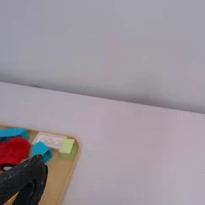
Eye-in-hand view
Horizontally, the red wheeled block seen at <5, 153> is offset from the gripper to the left.
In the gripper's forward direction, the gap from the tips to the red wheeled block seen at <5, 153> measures 7 inches.
